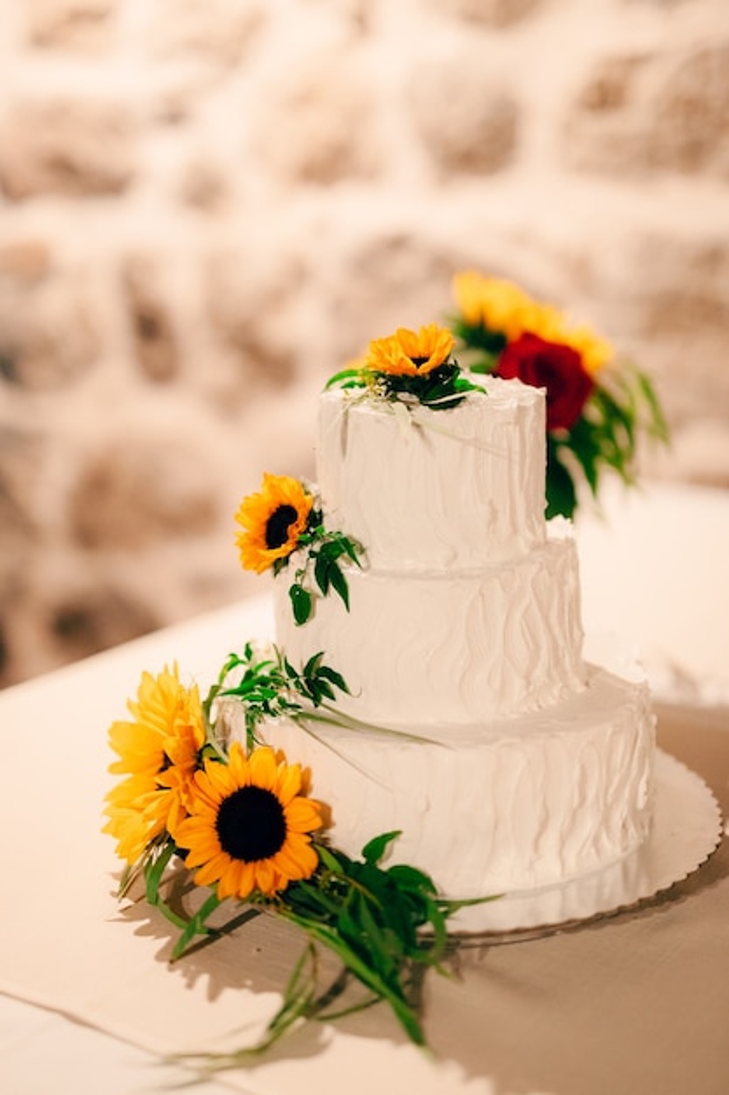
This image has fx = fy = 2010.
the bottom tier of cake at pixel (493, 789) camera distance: 4 ft.
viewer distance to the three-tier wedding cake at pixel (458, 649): 4 ft.
